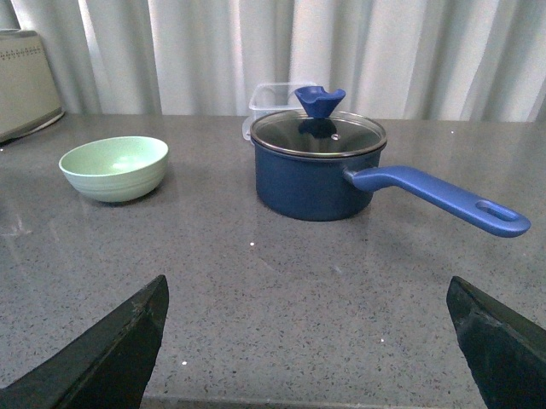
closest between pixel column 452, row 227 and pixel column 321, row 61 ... pixel column 452, row 227
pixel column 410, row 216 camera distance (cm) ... 42.8
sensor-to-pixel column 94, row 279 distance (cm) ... 33.0
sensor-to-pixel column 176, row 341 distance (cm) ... 26.9
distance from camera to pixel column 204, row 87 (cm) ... 80.4
